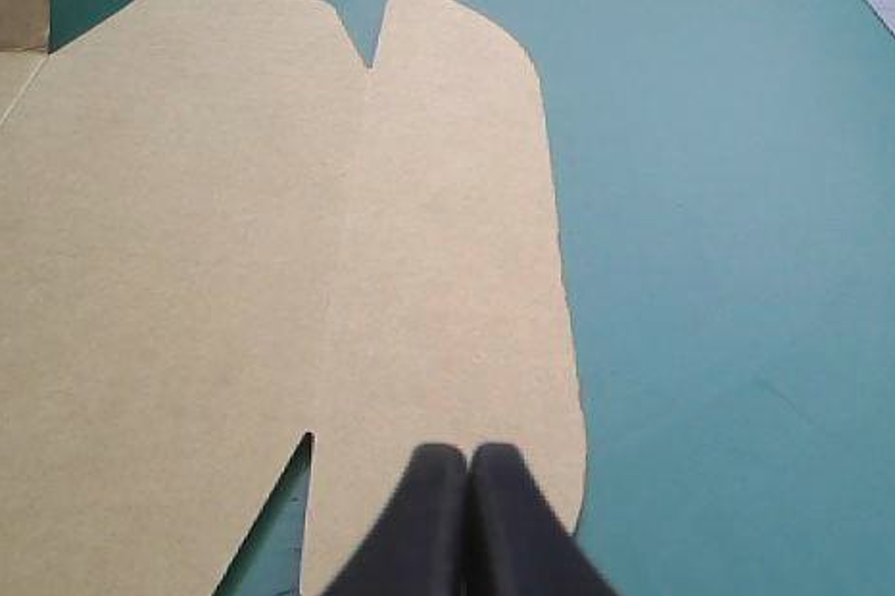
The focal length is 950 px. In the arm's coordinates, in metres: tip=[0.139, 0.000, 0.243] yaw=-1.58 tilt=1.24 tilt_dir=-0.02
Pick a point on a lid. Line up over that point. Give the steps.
Lid: pixel (187, 268)
Going straight down, the gripper lands: below the image
Error right in the image ≈ -0.111 m
Error up in the image ≈ 0.239 m
Image right, in the arm's axes = (cos(yaw), sin(yaw)) = (cos(-1.58), sin(-1.58)) = (-0.009, -1.000)
Image up, in the arm's axes = (-sin(yaw), cos(yaw)) = (1.000, -0.009)
Move = error right · image right + error up · image up = -0.111 · (-0.009, -1.000) + 0.239 · (1.000, -0.009) = (0.240, 0.109) m
Goal = tip + move = (0.139, 0.000) + (0.240, 0.109) = (0.379, 0.109) m
Length of the move = √(0.240² + 0.109²) = 0.264 m
Lined up already (within 0.02 m)? 0.264 ≥ 0.02, so no
